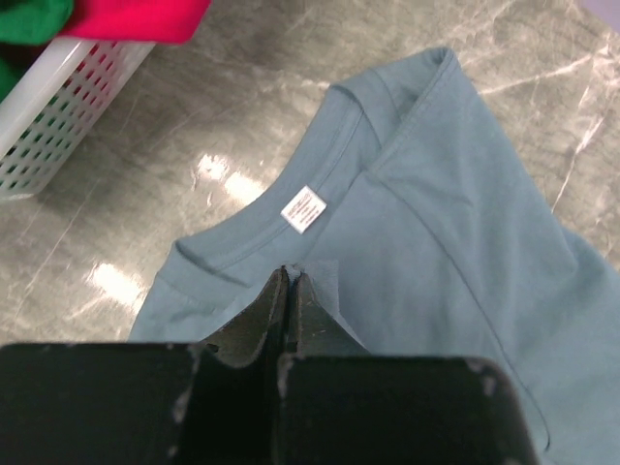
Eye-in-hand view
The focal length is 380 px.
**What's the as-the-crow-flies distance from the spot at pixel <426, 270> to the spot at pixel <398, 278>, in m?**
Best guess: 0.021 m.

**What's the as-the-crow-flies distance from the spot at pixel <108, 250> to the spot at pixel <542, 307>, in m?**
Best guess: 0.307 m.

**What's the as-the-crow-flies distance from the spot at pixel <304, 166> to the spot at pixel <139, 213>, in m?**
Best guess: 0.117 m.

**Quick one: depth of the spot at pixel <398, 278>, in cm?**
The spot at pixel <398, 278> sits about 26.5 cm away.

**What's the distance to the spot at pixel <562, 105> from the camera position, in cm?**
27.3 cm from the camera.

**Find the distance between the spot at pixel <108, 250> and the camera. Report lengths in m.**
The depth is 0.256 m.

